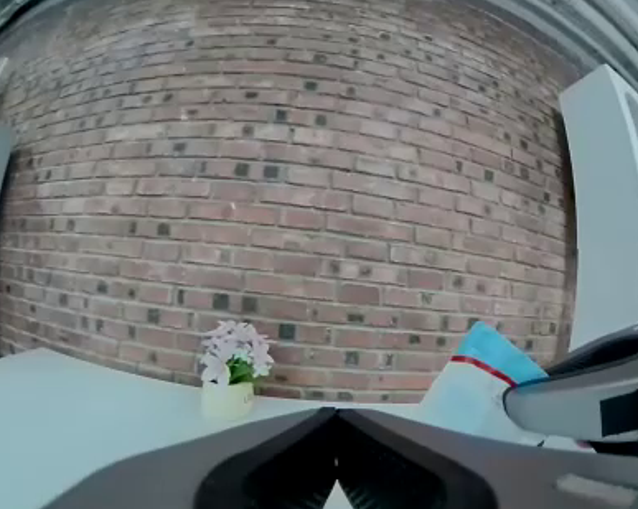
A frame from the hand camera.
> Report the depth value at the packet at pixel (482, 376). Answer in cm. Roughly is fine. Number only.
12
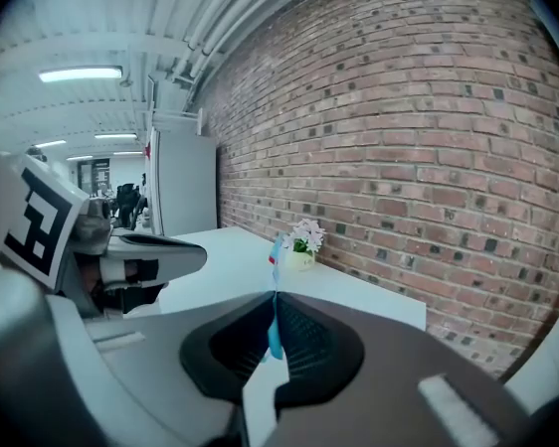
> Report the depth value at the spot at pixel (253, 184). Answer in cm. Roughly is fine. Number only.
96
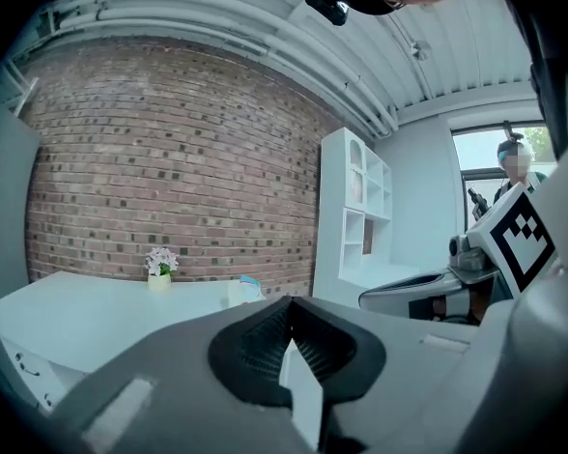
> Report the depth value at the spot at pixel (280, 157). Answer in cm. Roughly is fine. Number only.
102
